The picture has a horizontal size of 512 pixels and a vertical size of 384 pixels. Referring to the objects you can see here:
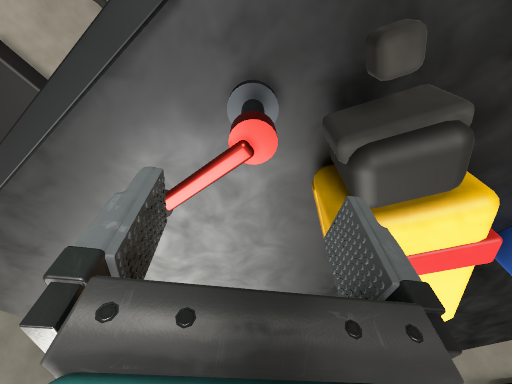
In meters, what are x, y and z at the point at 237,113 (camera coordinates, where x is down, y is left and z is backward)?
(-0.076, 0.018, -0.227)

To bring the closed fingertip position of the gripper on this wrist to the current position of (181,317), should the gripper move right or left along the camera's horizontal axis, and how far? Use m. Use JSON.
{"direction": "left", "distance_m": 0.016}

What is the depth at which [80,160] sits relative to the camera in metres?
0.270

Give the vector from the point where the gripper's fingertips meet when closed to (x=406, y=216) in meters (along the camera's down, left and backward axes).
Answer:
(0.010, -0.122, -0.057)

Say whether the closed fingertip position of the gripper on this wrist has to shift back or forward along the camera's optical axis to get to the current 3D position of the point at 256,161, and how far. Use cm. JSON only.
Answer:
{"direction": "forward", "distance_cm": 4.9}

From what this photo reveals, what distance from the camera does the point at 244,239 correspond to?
0.358 m

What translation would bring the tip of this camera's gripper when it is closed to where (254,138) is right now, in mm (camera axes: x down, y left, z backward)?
(-48, 0, -37)

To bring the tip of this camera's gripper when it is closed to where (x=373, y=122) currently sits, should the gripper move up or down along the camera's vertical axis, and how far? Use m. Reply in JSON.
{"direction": "up", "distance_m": 0.062}

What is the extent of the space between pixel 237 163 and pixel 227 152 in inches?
0.43

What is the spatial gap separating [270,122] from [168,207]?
4.34 inches

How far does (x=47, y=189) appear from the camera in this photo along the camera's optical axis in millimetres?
295

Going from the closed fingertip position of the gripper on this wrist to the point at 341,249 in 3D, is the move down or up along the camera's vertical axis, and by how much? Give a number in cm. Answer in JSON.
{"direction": "down", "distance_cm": 2.0}

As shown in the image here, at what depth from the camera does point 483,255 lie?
0.206 m

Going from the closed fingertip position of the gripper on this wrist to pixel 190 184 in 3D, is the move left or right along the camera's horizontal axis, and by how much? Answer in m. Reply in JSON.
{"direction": "left", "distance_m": 0.050}

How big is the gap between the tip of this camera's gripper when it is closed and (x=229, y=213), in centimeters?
19.7

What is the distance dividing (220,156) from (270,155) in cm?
3.7

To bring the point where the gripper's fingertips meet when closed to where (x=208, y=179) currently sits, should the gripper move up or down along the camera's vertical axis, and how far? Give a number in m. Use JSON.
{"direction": "up", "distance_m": 0.019}

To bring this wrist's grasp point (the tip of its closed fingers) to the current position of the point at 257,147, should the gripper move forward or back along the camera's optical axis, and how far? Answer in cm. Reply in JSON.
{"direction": "forward", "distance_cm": 4.1}

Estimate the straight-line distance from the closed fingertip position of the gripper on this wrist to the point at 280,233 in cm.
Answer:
22.9

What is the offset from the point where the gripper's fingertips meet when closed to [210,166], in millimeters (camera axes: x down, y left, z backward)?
(-29, 33, -45)
